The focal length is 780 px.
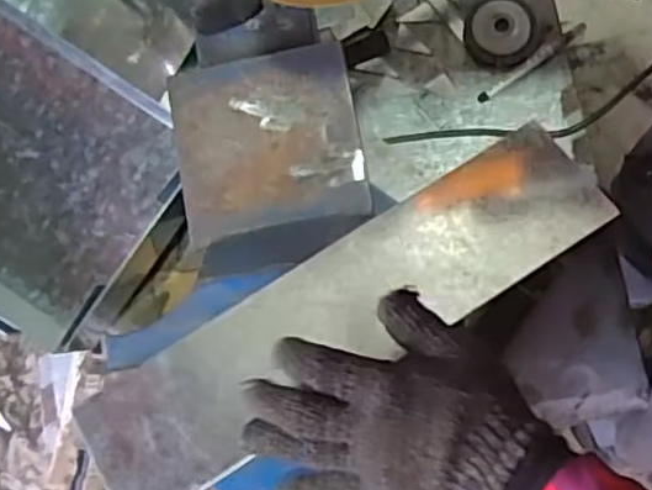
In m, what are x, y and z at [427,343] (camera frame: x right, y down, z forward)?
(0.060, 0.059, 0.462)

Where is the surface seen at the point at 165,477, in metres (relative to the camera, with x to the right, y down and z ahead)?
(-0.103, 0.149, 0.511)

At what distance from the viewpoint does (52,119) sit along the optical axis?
0.795 meters

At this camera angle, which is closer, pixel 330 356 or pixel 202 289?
pixel 330 356

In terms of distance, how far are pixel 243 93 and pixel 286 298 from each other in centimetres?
19.7

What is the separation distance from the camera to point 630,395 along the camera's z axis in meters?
0.749

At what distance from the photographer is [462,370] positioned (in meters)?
0.442

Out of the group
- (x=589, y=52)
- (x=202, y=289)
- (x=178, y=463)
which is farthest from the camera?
(x=589, y=52)

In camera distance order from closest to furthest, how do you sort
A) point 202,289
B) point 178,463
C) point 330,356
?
point 330,356 < point 178,463 < point 202,289

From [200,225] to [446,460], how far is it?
0.300 meters

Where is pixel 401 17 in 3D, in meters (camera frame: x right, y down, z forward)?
(0.082, -0.245, 0.842)

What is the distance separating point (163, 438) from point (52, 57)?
45.1 centimetres

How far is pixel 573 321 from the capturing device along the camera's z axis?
0.775 metres

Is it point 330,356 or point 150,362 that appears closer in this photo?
point 330,356

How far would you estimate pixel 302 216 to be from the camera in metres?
0.631

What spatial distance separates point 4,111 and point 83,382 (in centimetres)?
27.9

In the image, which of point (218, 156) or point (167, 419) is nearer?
point (167, 419)

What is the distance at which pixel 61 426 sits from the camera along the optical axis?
0.808m

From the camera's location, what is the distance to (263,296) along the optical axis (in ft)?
1.796

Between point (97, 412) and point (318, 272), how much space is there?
0.174m

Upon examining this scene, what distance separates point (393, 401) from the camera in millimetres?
438

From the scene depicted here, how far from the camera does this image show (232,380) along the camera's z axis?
1.756ft

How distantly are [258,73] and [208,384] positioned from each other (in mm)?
263
